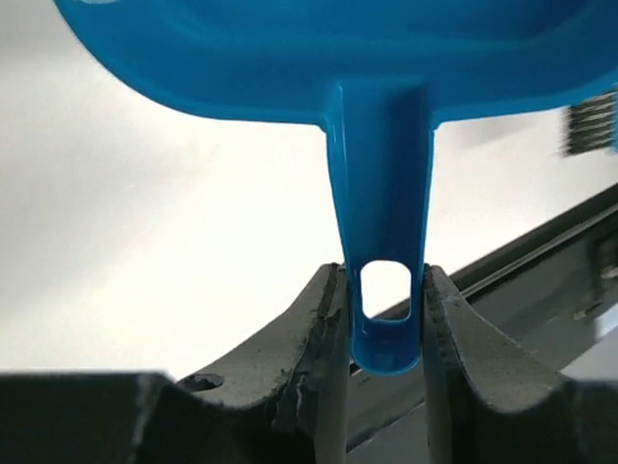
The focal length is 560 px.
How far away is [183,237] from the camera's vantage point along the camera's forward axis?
0.337 m

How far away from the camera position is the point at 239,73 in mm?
112

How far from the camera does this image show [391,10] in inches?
4.53

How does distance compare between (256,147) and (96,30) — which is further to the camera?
(256,147)

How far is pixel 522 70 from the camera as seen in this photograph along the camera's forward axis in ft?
0.333

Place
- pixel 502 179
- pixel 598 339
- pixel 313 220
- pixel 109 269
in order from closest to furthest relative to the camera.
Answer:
pixel 109 269 < pixel 313 220 < pixel 502 179 < pixel 598 339

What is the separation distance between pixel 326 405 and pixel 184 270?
257 millimetres

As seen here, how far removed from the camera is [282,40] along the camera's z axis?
12.0 centimetres

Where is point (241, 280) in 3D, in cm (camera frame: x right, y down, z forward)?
(-4.0, 3.1, 36.0)

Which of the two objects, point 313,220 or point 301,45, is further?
point 313,220

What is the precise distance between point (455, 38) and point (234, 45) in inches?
1.85

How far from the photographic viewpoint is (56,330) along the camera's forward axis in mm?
320

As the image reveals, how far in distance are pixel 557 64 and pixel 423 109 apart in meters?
0.028

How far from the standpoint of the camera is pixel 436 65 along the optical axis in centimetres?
10.7

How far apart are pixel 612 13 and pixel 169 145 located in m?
0.261

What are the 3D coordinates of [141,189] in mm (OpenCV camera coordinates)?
(-90, -23, 321)

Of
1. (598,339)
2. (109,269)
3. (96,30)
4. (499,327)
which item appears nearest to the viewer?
(96,30)

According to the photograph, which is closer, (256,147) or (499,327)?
(256,147)

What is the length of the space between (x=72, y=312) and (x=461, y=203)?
275 mm

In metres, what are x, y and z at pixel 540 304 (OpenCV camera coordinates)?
(0.221, 0.071, 0.500)

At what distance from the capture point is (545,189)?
1.527ft

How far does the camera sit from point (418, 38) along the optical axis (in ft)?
0.379
